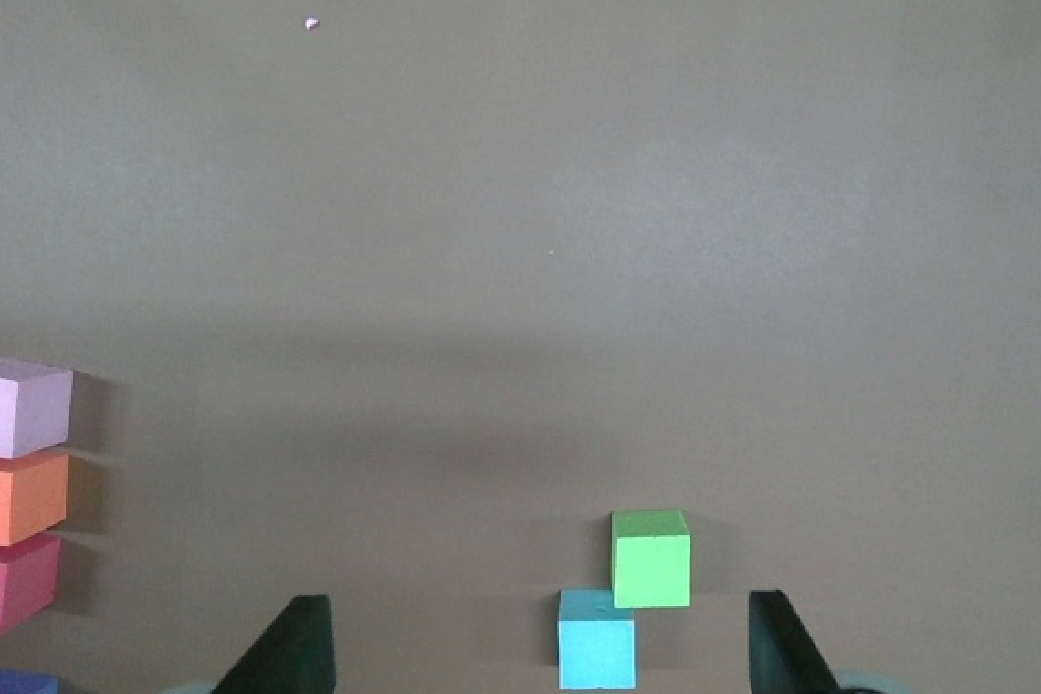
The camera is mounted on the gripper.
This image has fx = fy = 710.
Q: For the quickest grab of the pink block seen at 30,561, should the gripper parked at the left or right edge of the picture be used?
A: left
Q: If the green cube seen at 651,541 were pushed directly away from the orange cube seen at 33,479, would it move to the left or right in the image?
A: right
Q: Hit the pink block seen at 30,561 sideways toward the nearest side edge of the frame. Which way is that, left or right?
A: left
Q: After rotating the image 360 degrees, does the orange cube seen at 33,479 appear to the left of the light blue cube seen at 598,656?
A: yes
